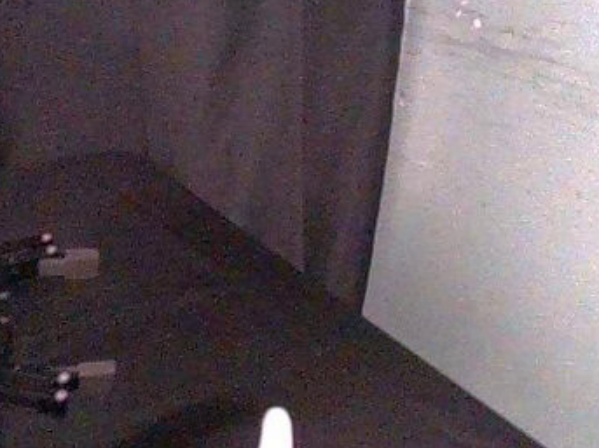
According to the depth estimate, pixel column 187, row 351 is 52.2 cm from the camera.
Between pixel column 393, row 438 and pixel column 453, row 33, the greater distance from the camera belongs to pixel column 453, row 33.
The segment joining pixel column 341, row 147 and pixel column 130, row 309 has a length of 42.1 cm.
